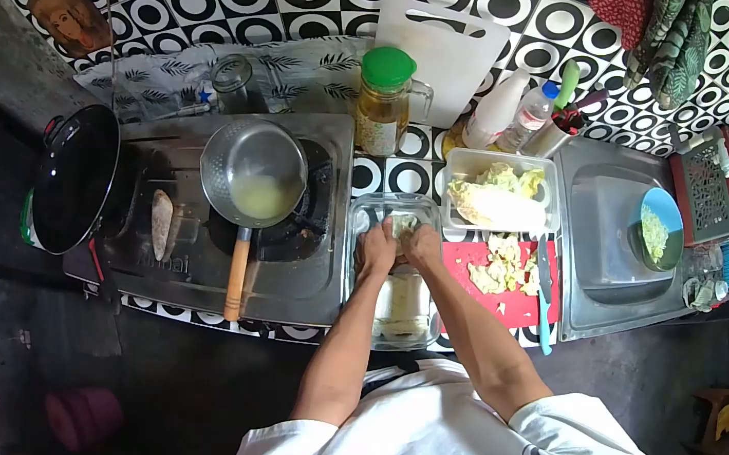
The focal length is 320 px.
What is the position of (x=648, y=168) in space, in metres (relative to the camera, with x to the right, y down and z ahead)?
(0.865, -0.167, 0.662)

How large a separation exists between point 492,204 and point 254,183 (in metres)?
0.412

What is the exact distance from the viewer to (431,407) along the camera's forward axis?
355 mm

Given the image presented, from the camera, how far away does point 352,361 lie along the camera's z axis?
38.4cm

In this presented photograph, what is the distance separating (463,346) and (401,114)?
1.304 ft

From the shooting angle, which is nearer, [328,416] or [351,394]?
[328,416]

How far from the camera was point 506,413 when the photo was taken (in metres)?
0.275

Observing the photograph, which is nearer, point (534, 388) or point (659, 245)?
point (534, 388)

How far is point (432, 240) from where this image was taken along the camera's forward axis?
54.4cm

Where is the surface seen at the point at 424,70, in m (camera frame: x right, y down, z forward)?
(0.101, -0.269, 0.489)

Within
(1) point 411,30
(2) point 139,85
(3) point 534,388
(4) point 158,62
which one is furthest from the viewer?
(2) point 139,85

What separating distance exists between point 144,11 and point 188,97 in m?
0.284

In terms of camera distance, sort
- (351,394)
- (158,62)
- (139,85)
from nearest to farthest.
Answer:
1. (351,394)
2. (158,62)
3. (139,85)

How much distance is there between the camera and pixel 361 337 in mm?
417

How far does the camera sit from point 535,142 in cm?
60.1

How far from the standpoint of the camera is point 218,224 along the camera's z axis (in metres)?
0.505

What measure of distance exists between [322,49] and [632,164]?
2.952 feet

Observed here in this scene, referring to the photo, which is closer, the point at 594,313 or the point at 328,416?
the point at 328,416

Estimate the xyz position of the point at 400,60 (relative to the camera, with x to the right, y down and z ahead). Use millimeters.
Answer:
(53, -253, 430)

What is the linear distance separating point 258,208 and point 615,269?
0.785 metres

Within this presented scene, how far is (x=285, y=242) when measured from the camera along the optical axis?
1.660 feet

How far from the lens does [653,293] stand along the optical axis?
635mm

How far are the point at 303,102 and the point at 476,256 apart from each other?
0.504m
